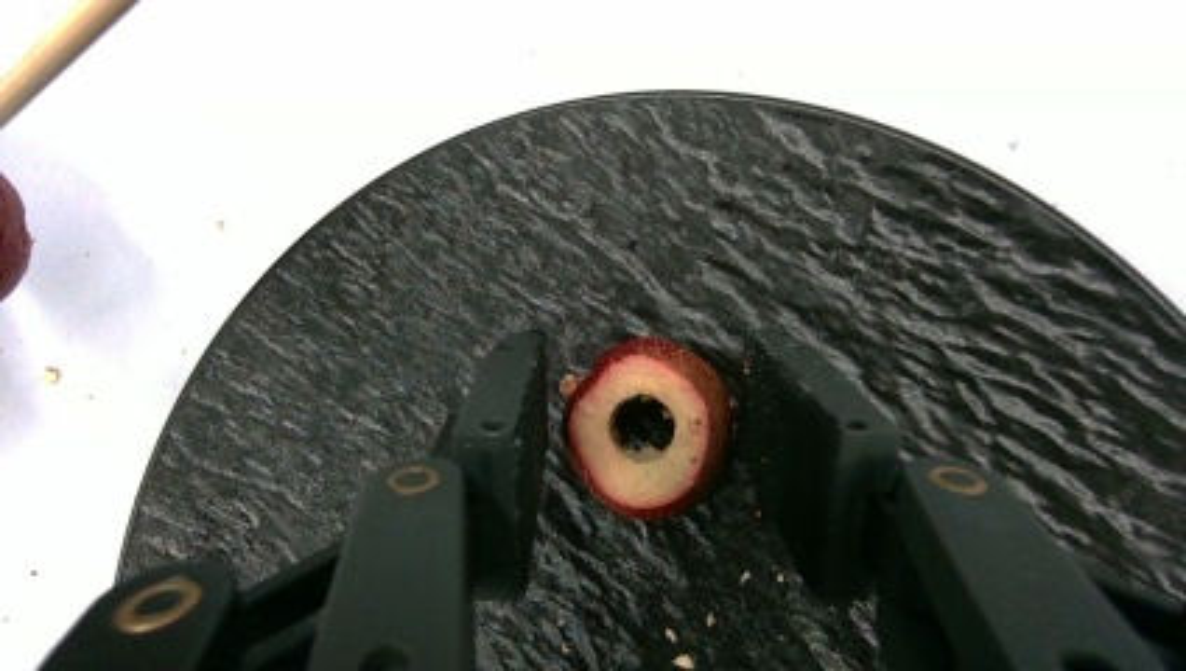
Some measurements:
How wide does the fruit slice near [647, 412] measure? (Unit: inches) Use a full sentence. The physical width of the fruit slice near [647, 412] comes out to 1.0 in.
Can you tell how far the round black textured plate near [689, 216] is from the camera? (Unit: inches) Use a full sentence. The camera is separated from the round black textured plate near [689, 216] by 4.6 in.
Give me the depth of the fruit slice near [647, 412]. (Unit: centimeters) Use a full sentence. From the viewpoint of this photo, the fruit slice near [647, 412] is 10.2 cm away.
